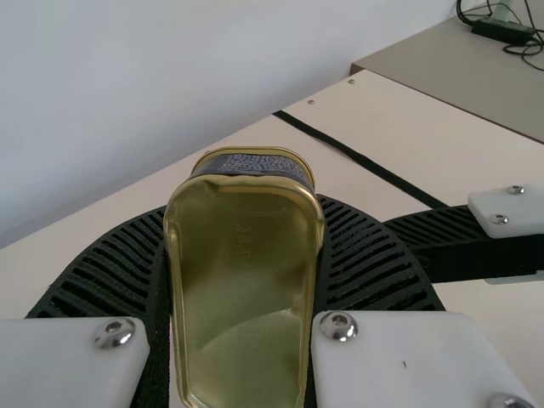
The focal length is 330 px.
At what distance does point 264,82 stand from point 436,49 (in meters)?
0.53

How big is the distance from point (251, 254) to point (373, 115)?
59.3cm

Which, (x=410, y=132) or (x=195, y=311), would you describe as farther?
(x=410, y=132)

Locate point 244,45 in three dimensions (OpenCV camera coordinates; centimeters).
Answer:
(-4.7, -25.8, 55.5)

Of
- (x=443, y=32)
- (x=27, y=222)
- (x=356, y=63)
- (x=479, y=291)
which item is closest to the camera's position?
(x=479, y=291)

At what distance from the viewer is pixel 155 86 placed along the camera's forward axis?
487 mm

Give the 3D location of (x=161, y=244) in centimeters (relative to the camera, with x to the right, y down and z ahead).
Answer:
(-3.5, 1.4, 10.4)

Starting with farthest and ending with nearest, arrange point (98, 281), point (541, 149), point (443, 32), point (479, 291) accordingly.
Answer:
1. point (443, 32)
2. point (541, 149)
3. point (479, 291)
4. point (98, 281)

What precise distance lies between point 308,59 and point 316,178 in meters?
0.32

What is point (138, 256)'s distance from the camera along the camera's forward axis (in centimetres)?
9.8

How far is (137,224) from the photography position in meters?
0.11

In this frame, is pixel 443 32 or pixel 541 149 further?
pixel 443 32

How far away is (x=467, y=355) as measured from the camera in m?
0.06

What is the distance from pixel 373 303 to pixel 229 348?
5.4 centimetres

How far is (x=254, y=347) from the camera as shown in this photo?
0.11 metres

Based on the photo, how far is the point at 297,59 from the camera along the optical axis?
66.0 cm

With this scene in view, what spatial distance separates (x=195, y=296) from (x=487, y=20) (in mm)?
1195

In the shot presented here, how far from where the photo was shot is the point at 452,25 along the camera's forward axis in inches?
39.63

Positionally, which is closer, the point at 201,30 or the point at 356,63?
the point at 201,30

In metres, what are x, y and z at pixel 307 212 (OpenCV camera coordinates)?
(0.010, 0.004, 0.096)

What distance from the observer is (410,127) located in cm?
61.0

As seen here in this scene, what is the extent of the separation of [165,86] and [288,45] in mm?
259

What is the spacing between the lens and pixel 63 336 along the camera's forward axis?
64 millimetres
